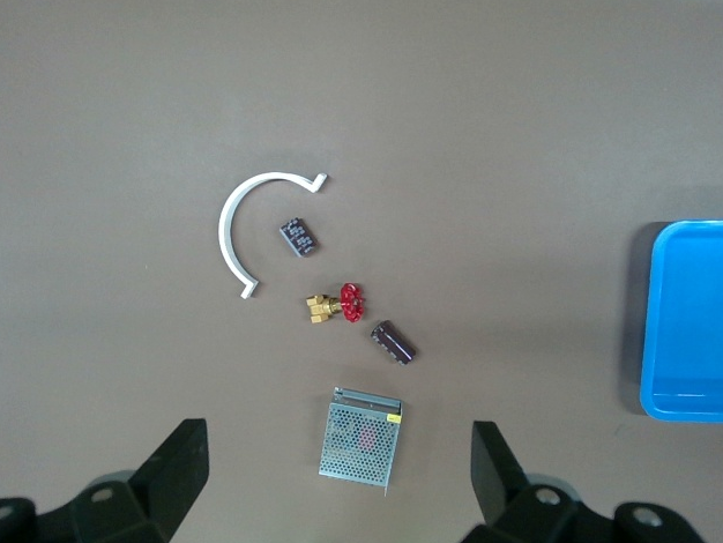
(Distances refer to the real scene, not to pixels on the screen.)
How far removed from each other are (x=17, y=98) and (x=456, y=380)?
724 mm

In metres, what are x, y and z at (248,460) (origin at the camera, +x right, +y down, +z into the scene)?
(-0.169, 0.284, 0.669)

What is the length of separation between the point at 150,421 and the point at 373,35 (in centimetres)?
63.3

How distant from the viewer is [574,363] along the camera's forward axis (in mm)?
610

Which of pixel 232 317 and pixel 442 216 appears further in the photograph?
pixel 232 317

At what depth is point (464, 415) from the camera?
24.88 inches

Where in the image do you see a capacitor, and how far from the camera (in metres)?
(393, 343), 0.605 metres

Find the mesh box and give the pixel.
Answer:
(362, 437)

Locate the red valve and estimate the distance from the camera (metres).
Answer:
[338, 305], 0.607 metres

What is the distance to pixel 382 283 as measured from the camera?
0.62 metres

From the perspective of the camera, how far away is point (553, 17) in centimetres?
55.4

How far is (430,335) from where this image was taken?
24.45 inches

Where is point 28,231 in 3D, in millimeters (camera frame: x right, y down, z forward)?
(-481, -57, 648)

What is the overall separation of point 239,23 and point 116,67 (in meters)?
0.18

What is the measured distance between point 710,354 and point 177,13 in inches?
33.19

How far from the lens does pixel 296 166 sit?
0.60 meters

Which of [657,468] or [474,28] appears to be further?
[657,468]

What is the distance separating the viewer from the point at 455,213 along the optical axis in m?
0.60

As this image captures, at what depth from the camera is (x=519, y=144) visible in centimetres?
57.8

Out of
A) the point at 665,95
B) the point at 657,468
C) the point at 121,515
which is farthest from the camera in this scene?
the point at 657,468
